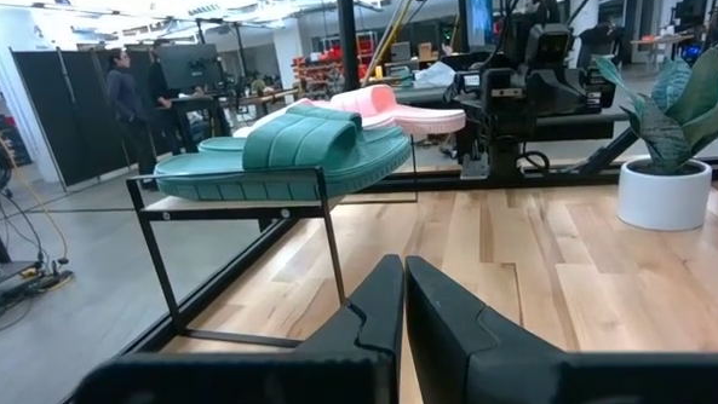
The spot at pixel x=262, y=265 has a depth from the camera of 0.54 m.
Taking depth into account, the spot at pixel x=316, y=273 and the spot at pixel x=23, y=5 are 4.84 m apart.
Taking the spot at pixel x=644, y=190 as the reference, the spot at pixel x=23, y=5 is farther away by 3.24 m.
